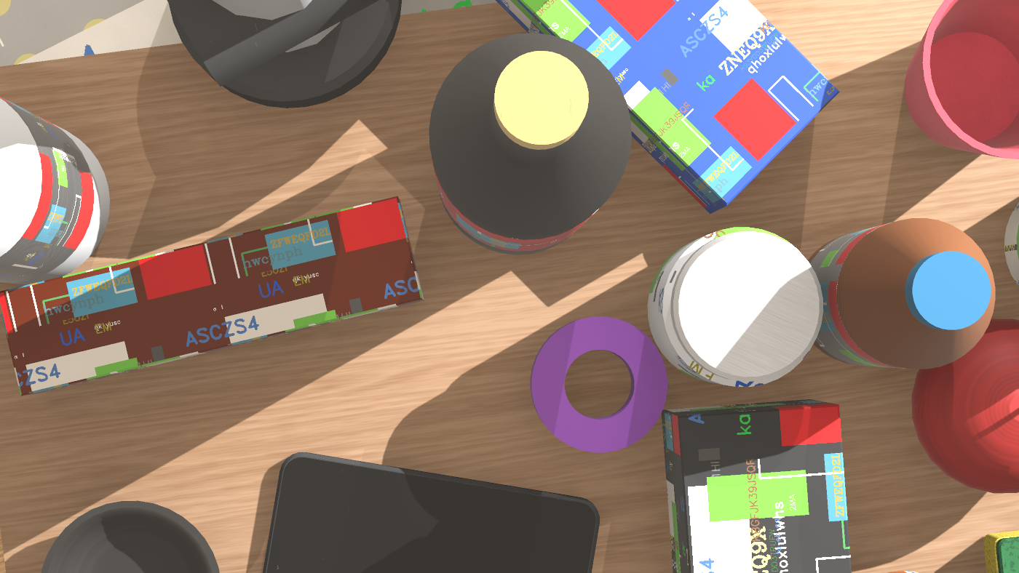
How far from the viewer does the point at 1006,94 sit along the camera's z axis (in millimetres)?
945

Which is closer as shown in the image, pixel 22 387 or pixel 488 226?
pixel 488 226

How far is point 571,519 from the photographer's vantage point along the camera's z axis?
3.058ft

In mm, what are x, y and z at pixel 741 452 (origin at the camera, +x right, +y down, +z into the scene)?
(99, 71, 867)

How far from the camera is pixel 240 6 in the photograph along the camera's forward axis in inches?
29.94

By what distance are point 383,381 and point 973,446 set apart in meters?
0.268

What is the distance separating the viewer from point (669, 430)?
906 mm

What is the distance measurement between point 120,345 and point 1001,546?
406 millimetres

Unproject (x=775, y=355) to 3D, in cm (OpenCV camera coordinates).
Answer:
(11.1, 2.9, 84.5)

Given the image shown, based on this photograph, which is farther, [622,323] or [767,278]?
[622,323]

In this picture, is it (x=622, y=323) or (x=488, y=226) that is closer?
(x=488, y=226)

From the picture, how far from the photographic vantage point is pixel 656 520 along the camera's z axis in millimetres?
941

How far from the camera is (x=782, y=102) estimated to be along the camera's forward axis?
0.885 metres

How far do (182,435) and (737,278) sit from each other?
0.273m

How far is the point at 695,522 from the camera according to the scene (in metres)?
0.866

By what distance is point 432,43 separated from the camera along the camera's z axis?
0.944 metres

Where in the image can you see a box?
(209, 296)

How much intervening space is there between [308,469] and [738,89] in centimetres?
26.1
